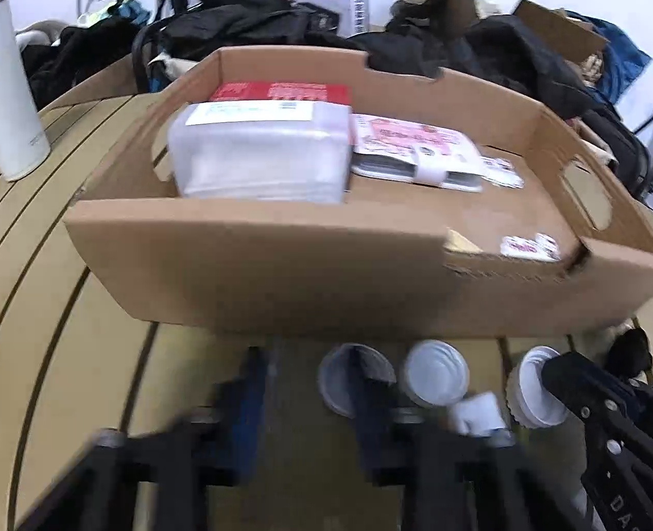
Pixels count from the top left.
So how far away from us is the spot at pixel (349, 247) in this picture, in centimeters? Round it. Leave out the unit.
9
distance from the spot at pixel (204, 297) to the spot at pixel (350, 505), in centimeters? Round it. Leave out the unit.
10
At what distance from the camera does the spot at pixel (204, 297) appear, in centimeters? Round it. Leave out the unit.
11
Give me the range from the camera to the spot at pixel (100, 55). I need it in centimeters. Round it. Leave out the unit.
35
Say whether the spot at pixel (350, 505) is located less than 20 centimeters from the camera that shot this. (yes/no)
Yes.
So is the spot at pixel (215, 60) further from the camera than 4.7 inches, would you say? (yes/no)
Yes.
